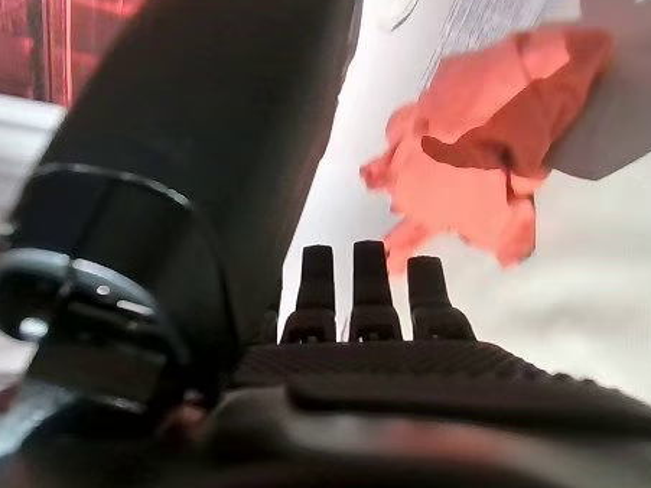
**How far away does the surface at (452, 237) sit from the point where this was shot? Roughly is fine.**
About 17 inches from the camera.

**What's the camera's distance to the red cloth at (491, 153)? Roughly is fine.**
13 inches.

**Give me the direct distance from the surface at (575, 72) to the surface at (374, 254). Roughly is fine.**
It comes to 10 inches.

